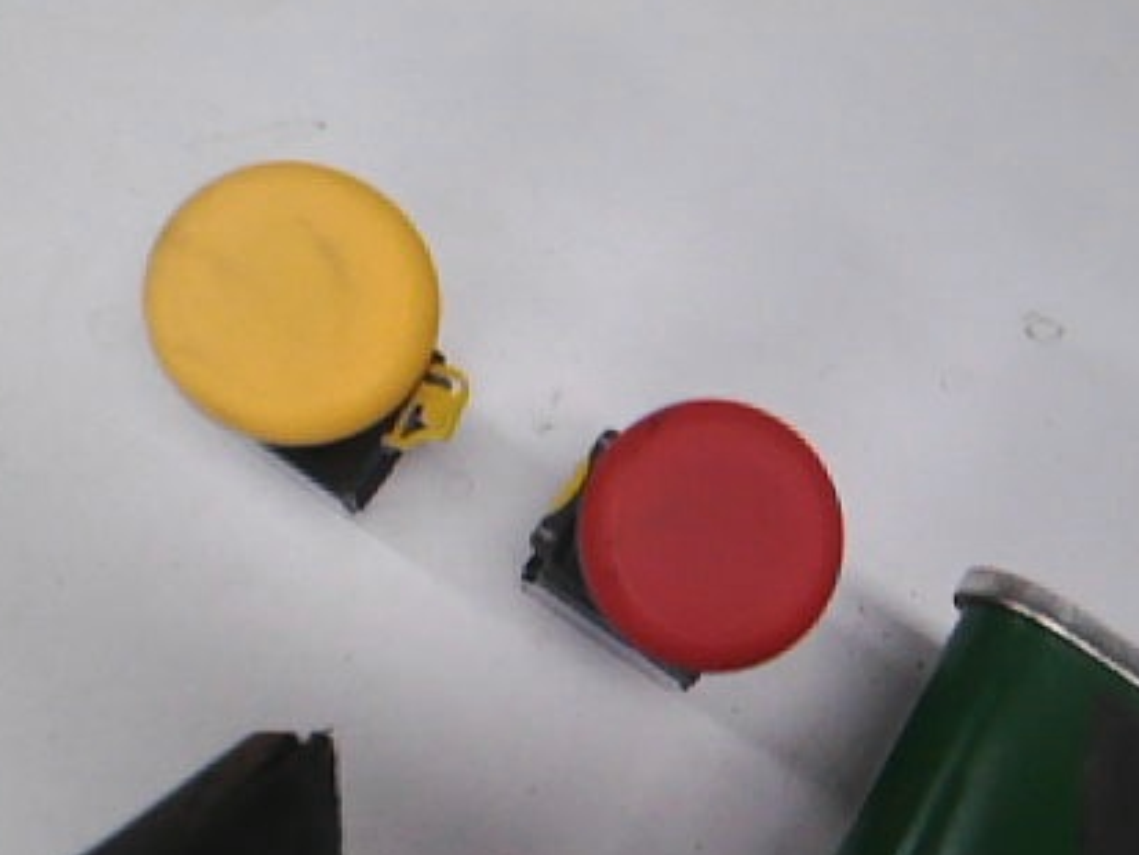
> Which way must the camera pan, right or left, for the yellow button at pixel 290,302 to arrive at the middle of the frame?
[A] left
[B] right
A
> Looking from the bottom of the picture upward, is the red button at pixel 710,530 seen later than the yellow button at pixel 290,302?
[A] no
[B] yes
A
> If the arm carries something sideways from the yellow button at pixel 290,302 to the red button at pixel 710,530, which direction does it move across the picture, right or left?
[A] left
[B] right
B
